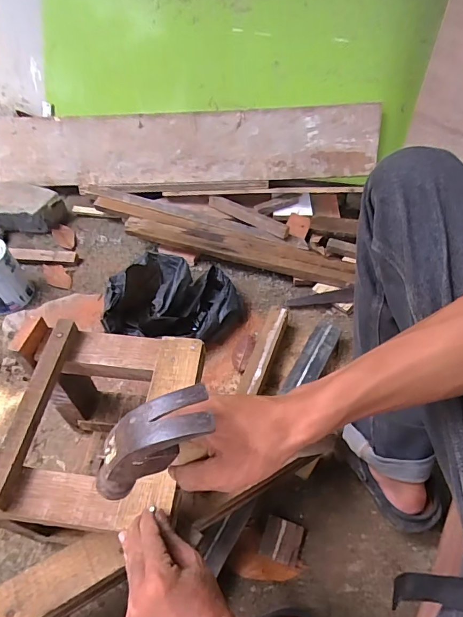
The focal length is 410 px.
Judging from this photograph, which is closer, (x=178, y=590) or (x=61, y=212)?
(x=178, y=590)

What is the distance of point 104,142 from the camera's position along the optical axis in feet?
3.56

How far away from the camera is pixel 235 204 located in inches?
41.89

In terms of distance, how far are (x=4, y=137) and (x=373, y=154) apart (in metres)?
0.93

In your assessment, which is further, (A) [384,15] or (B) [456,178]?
(A) [384,15]

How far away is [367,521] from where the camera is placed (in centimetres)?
64.9

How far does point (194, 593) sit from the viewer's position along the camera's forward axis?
0.35 metres

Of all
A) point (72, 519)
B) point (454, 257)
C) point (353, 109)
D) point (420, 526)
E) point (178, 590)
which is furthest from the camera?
point (353, 109)

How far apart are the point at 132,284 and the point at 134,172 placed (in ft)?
1.28

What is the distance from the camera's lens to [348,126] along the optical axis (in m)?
1.04

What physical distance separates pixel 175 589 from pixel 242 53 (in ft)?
3.58

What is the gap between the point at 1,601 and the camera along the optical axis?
46.5 centimetres

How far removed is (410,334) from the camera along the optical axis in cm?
32.8

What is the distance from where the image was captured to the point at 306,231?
1027 mm

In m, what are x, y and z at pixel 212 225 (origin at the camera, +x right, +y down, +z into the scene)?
(-0.045, -0.204, 1.036)

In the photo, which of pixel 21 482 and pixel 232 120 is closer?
pixel 21 482

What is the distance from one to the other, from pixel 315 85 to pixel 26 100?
88.8cm

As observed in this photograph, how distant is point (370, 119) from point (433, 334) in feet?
2.95

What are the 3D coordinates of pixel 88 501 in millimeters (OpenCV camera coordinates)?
(-153, 208, 445)

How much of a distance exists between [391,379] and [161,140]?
95.5 centimetres

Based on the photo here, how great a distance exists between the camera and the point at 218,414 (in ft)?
1.03

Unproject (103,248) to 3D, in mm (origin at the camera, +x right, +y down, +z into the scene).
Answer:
(-311, -146, 1043)

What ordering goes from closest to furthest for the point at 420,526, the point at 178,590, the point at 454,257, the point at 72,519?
1. the point at 178,590
2. the point at 454,257
3. the point at 72,519
4. the point at 420,526
